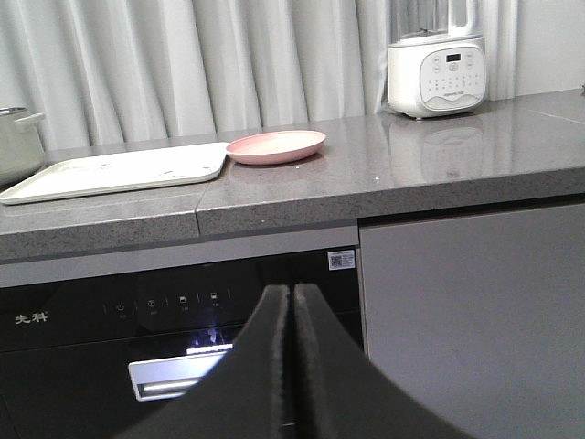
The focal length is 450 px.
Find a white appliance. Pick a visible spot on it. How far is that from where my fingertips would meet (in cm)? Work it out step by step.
Where the fingertips would meet: at (293, 319), depth: about 12.0 cm
White appliance: at (435, 54), depth: about 99.8 cm
Ahead = object depth - fingertip depth = 99.8 - 12.0 = 87.8 cm
Right of the fingertips: about 31.2 cm
Down from the fingertips: about -36.3 cm
Distance = sqrt(ahead^2 + right^2 + down^2) = sqrt(87.8^2 + 31.2^2 + (-36.3)^2) = 100.0 cm
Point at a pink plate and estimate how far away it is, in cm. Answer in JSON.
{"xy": [272, 142], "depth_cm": 98.3}
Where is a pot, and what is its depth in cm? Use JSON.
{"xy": [21, 148], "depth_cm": 89.1}
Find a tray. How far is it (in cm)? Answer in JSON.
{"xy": [104, 176], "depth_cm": 87.9}
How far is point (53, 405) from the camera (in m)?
0.762
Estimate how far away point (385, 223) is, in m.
0.685
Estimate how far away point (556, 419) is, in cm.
80.4
